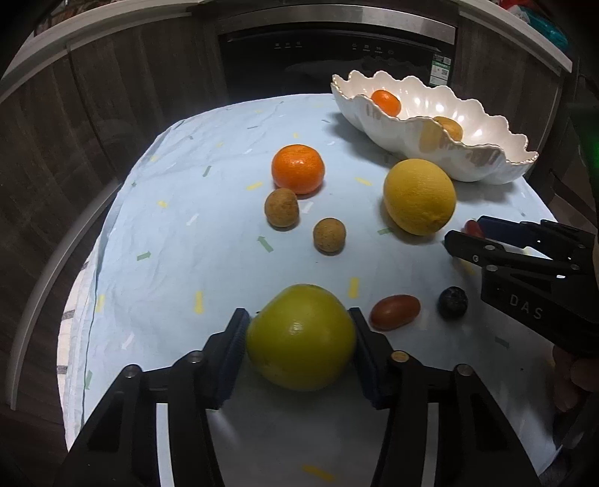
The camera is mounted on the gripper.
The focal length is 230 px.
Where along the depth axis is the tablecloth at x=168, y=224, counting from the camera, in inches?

6.9 inches

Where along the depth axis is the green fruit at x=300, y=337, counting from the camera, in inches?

3.0 inches

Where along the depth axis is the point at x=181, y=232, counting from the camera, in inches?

6.6 inches

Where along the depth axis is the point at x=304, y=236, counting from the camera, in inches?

6.4 inches

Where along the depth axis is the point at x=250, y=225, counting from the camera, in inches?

6.7 inches

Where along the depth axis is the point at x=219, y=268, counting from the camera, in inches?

5.8 inches

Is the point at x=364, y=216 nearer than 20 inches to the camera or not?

yes

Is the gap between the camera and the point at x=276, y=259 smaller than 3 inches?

no

